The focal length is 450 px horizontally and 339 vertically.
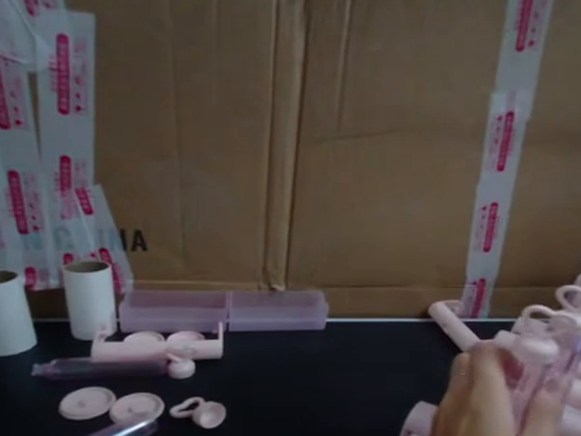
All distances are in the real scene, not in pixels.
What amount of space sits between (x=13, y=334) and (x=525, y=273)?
0.60 meters

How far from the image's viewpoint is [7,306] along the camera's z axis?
0.45m

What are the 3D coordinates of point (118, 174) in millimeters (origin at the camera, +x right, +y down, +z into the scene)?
(-169, -55, 486)

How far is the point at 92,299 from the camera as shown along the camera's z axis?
484mm

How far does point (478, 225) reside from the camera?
0.54 m

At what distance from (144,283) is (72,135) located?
0.716 ft

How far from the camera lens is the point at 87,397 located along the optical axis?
0.38 meters

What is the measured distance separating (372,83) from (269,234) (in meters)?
0.24

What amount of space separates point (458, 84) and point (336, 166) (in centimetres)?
16.7

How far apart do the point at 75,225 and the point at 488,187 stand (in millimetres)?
461

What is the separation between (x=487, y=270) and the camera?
567mm

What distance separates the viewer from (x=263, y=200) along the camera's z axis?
19.95 inches

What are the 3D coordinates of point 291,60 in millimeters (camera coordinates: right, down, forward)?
(4, -195, 459)

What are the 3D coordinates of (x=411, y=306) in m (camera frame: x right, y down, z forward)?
(0.161, 0.156, 0.577)

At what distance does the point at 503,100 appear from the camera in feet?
1.60

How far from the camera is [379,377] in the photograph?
503 mm

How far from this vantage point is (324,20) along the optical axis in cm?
44.9
